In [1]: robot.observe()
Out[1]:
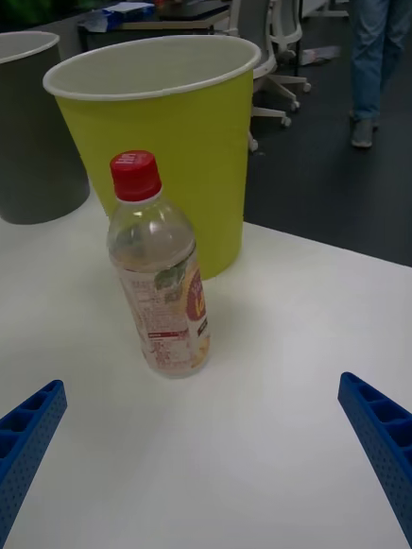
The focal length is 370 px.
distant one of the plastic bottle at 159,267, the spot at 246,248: the spot at 246,248
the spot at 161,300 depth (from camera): 29cm
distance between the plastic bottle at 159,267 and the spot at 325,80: 359cm
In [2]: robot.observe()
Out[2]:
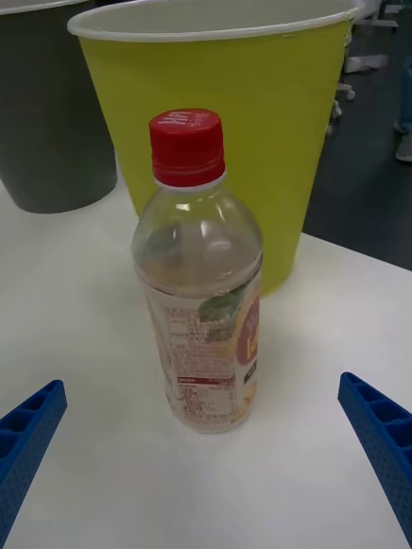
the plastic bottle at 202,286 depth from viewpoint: 17cm
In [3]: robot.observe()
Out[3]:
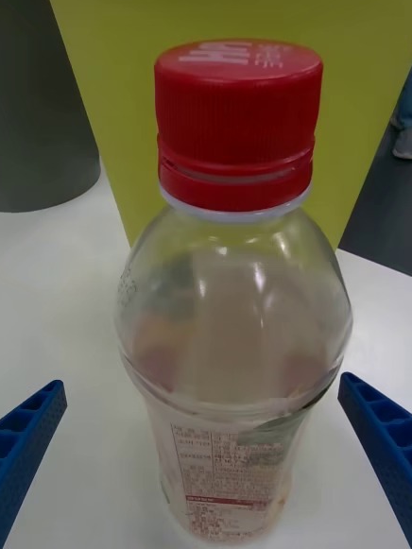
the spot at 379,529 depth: 19cm
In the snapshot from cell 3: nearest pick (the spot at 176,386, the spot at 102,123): the spot at 176,386
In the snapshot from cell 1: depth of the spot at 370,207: 178cm
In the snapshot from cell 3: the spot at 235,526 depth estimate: 16cm
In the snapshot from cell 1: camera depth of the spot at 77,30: 203cm
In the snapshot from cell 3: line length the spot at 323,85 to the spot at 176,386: 13cm
